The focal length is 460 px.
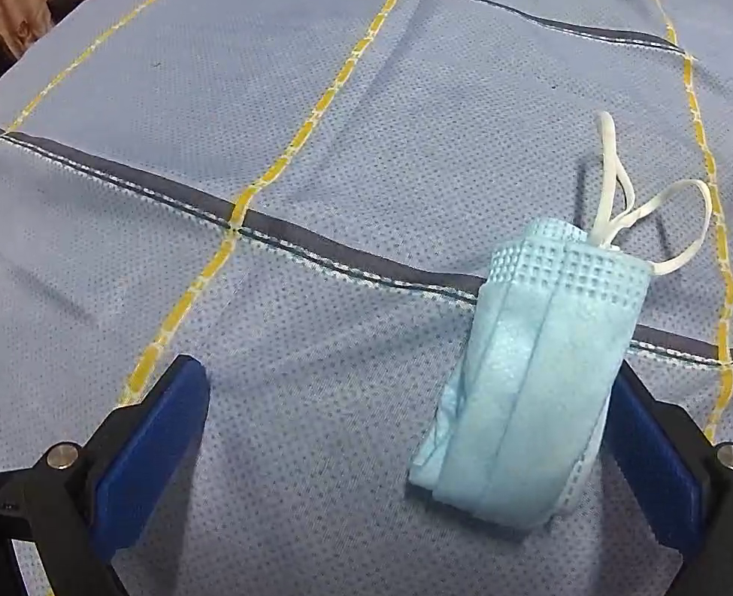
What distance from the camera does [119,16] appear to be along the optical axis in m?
0.22

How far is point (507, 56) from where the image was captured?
174mm

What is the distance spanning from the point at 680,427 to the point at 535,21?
200 mm

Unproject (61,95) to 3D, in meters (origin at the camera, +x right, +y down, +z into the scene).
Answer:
(-0.159, -0.095, 0.181)

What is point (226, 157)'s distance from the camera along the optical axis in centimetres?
15.4

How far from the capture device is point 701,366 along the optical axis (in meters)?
0.11

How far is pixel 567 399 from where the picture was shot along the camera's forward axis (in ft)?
0.27

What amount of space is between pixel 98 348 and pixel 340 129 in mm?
111

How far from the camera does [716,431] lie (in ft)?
0.32

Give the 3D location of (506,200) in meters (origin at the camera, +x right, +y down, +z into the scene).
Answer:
(0.044, -0.030, 0.139)

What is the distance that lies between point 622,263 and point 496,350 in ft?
0.10

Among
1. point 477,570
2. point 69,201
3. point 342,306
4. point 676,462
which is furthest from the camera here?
point 69,201

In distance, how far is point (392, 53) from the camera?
0.585 ft

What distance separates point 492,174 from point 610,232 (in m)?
0.04

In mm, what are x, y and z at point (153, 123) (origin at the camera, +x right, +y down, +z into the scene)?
(-89, -68, 166)

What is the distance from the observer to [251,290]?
0.13 meters

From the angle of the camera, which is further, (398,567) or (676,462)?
(398,567)

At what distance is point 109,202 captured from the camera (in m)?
0.15

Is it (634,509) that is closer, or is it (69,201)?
(634,509)

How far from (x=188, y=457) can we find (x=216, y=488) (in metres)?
0.01

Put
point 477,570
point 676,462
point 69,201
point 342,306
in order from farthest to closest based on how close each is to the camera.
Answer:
point 69,201 > point 342,306 > point 477,570 > point 676,462

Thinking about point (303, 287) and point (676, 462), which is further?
point (303, 287)

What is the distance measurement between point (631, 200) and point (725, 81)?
0.12 meters
